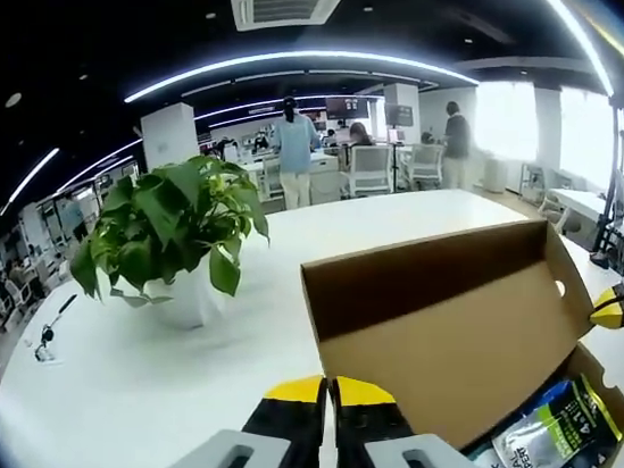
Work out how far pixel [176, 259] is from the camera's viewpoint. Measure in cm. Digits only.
30.1
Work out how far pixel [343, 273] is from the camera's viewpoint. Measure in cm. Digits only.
15.5
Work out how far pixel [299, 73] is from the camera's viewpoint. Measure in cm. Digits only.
417.6
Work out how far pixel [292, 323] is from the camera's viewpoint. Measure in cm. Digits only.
37.9
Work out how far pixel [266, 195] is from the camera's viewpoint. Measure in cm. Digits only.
300.7
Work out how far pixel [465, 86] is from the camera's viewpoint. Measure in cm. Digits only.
388.4
